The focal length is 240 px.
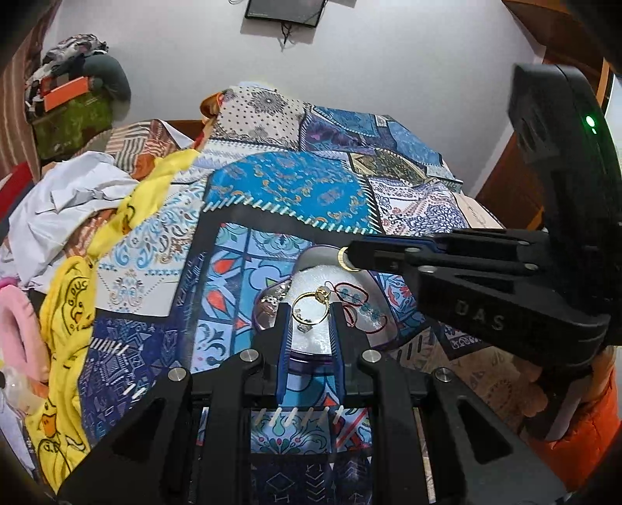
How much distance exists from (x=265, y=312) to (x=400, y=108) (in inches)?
66.85

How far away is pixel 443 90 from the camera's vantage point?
4.031 feet

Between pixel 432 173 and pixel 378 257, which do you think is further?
pixel 432 173

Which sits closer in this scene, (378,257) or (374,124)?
(378,257)

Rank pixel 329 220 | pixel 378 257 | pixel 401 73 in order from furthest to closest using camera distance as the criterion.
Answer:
pixel 401 73 → pixel 329 220 → pixel 378 257

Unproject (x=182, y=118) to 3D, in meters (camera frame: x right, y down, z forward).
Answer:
(-0.820, -0.842, 1.188)

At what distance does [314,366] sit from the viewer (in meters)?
0.145

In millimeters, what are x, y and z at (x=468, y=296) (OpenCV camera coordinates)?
(53, 16, 67)

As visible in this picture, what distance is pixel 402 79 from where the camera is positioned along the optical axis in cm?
118.5

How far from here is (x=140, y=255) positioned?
20.6 cm

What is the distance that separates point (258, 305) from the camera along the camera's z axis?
0.156m

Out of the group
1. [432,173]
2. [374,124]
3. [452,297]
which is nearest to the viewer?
[452,297]

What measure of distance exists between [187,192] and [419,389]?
0.897 feet

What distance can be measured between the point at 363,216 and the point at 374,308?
0.532ft

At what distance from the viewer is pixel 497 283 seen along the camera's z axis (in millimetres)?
72

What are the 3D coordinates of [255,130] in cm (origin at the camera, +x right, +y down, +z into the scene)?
(-13.4, -28.7, 51.0)

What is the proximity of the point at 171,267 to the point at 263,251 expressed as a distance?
96 mm

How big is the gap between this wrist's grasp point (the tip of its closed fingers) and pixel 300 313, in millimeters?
34

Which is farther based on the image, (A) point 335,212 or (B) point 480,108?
(B) point 480,108

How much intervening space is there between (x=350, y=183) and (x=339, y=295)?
0.224 metres

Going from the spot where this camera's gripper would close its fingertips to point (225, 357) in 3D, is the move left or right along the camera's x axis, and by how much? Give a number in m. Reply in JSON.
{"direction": "left", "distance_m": 0.062}

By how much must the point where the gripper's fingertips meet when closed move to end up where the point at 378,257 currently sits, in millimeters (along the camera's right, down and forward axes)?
(38, -31, 0)

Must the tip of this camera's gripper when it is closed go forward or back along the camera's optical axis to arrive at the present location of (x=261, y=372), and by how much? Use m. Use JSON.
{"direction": "back", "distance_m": 0.058}

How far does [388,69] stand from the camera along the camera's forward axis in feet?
3.712

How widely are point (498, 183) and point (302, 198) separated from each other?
87.19 inches

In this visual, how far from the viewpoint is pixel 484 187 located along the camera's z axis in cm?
180.6

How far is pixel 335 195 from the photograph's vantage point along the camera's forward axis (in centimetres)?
31.5
